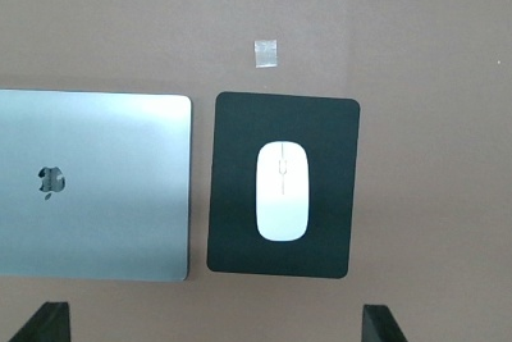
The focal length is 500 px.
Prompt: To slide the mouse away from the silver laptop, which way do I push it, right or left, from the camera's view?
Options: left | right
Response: right

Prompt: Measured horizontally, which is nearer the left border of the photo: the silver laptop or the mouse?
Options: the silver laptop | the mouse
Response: the silver laptop

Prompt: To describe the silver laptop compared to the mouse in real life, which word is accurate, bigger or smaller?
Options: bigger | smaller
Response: bigger

